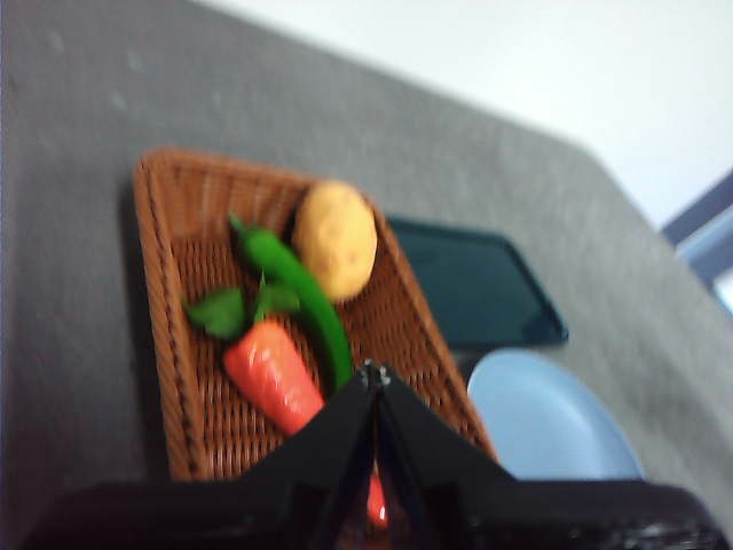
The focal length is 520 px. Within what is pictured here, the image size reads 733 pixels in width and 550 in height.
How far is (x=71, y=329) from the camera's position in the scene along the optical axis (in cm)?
30.5

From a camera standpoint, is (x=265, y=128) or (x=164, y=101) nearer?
(x=164, y=101)

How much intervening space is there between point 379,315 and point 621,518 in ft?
1.135

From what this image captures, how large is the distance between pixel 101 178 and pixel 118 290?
0.102 m

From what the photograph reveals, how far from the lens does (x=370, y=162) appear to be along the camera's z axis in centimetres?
61.0

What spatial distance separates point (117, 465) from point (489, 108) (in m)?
0.880

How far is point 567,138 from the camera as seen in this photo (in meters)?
1.106

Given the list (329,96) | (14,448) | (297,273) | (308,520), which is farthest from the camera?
(329,96)

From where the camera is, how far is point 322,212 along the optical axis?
1.248 feet

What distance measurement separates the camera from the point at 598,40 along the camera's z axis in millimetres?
920

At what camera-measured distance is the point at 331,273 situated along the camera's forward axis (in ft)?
1.229

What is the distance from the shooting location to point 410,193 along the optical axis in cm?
61.3

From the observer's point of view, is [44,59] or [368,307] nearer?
[368,307]

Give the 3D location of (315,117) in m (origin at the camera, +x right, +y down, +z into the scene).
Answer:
(-0.070, -0.185, 0.610)

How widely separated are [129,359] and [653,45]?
3.421ft

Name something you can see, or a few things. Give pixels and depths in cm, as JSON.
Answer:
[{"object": "yellowish-tan potato", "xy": [335, 238], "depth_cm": 37.4}, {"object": "carrot", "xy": [272, 374], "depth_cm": 30.4}, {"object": "green pepper", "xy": [299, 295], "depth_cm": 36.5}, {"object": "brown wicker basket", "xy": [160, 287], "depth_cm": 28.4}]

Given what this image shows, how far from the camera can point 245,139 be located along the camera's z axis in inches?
20.11

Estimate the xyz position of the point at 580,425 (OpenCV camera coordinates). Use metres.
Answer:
(0.195, 0.143, 0.498)
